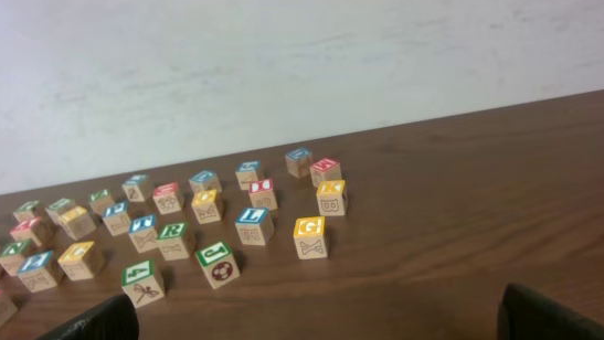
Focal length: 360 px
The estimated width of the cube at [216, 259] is 3.0 centimetres.
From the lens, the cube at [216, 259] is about 34.1 centimetres away.
